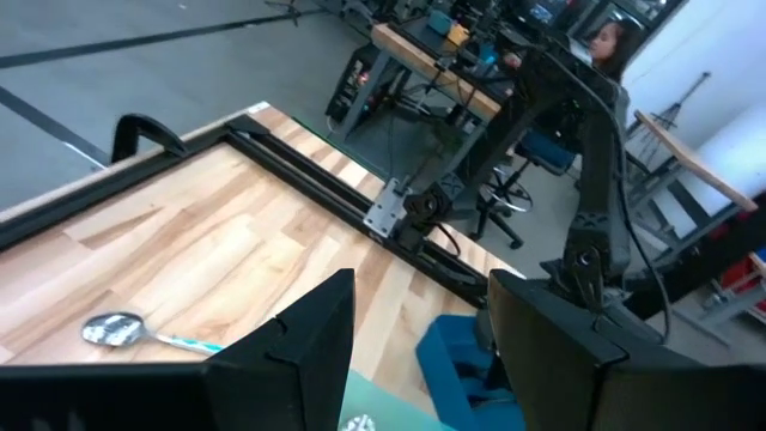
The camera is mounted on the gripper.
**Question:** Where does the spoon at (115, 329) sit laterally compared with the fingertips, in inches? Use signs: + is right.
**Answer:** -11.1

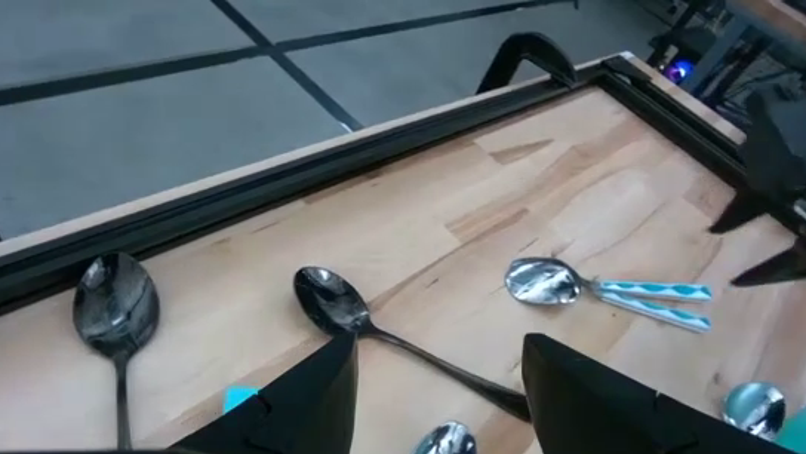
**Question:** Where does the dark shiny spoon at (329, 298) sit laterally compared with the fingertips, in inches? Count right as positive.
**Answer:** -1.9

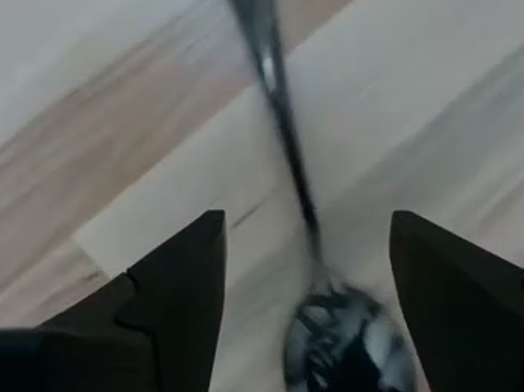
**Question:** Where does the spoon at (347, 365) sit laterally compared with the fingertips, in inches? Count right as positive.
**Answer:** +0.6

